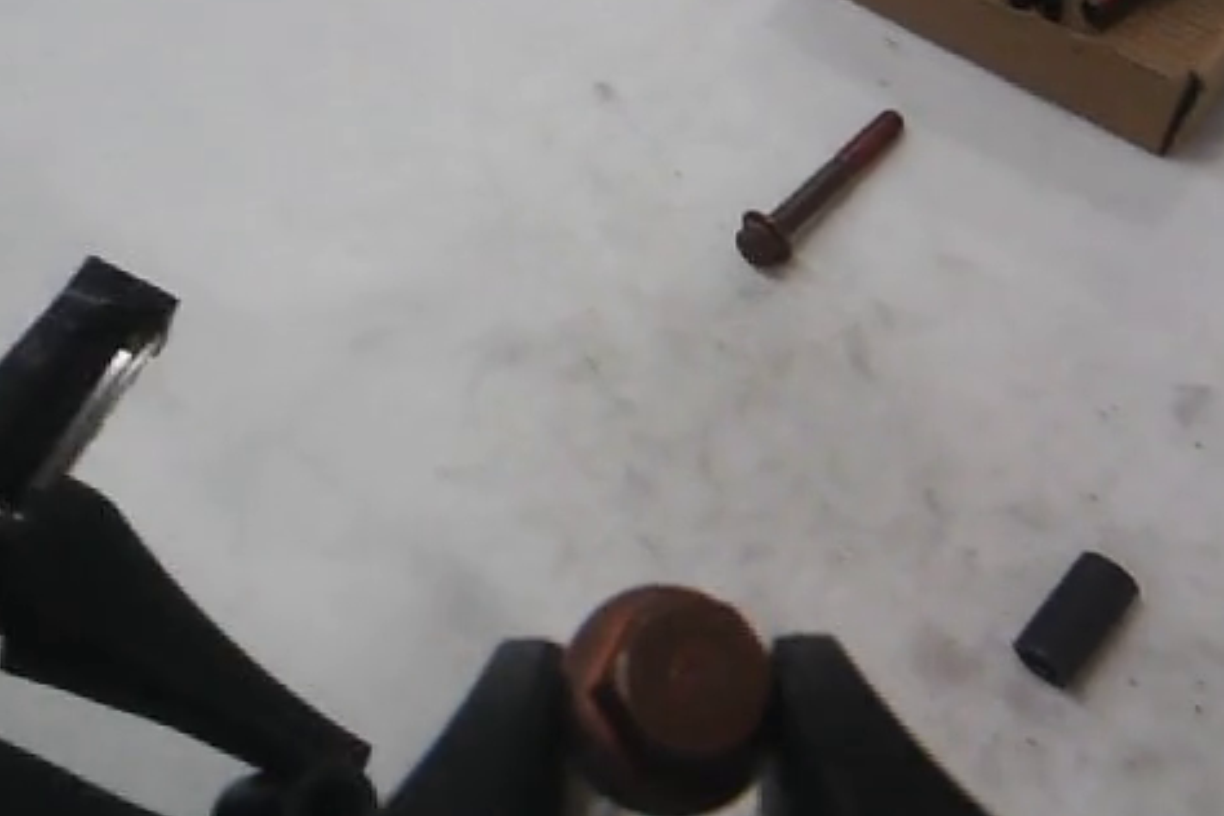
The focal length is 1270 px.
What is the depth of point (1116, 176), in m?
0.414
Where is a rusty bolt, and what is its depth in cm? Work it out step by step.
Position in the image: (667, 667)
Edges: (571, 702), (768, 702)
Span in pixels = 768 - 571 = 197 px
Real span ≈ 1.7 cm
Distance from the camera = focal length × real span / span in pixels = 1270 × 1.7 / 197 = 11.0 cm
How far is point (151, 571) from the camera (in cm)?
22.7
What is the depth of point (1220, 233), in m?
0.400
